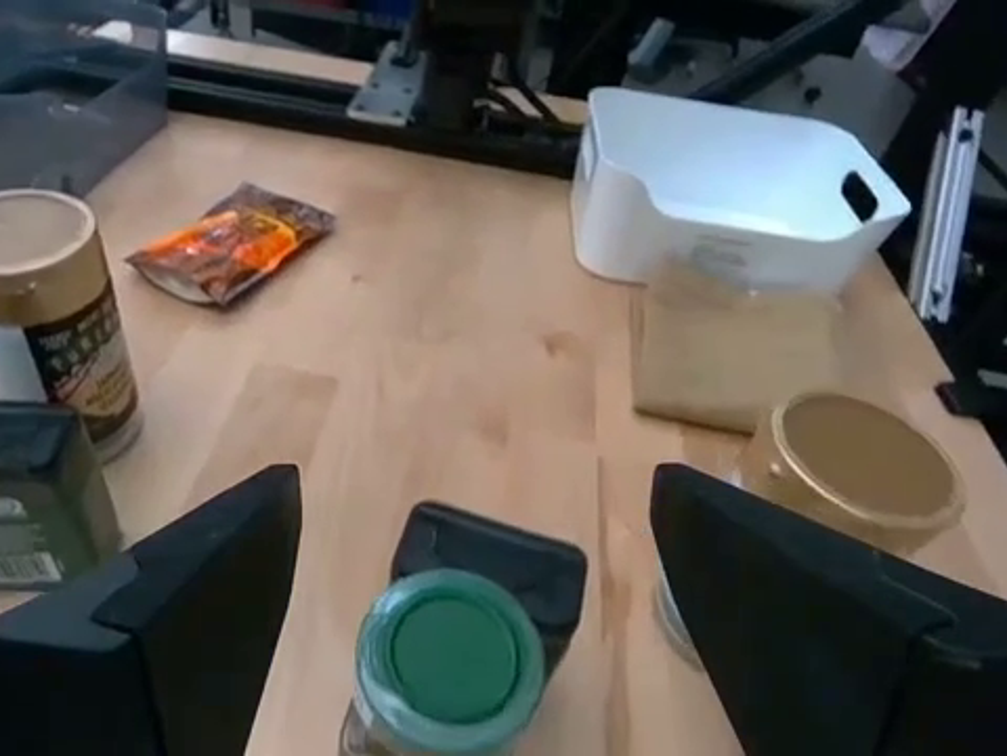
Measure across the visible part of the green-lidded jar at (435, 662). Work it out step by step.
True size ≈ 4.4 cm
Opposite edges: (357, 662), (544, 662)
Size in pixels = 544 − 357 = 187 px
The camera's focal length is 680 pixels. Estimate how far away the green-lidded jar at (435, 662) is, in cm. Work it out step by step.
Depth = focal length × true size ÷ size in pixels = 680 × 4.4 ÷ 187 = 16.0 cm
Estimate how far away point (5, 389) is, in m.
0.274
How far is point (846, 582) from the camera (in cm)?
6.6
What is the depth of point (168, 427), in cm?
33.7
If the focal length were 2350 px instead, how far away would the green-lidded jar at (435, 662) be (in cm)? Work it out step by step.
Depth = focal length × true size ÷ size in pixels = 2350 × 4.4 ÷ 187 = 55.3 cm
